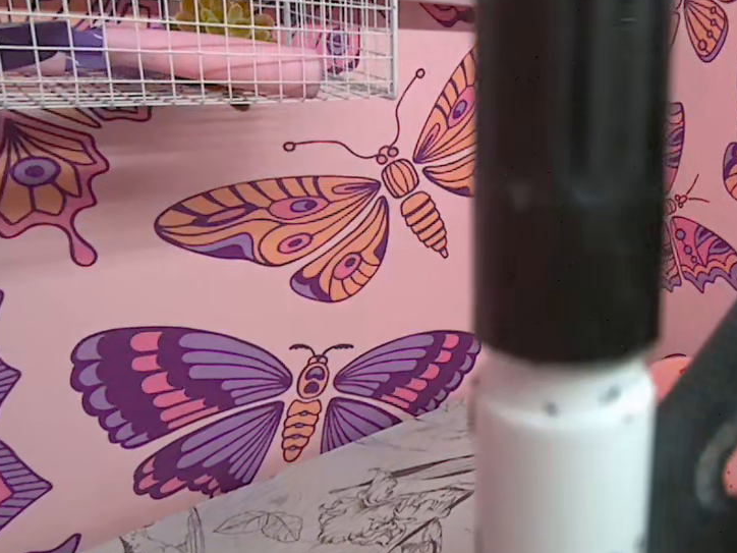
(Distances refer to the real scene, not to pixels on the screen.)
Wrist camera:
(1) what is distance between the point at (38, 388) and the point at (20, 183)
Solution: About 5.2 inches, straight-line.
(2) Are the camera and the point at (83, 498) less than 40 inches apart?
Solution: Yep.
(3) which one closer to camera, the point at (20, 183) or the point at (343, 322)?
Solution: The point at (20, 183).
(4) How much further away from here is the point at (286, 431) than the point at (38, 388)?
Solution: My estimate is 4.1 inches.
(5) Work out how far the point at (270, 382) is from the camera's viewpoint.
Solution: Depth: 24.9 inches.
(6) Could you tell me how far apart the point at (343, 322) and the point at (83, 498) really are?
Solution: It's about 9.0 inches.
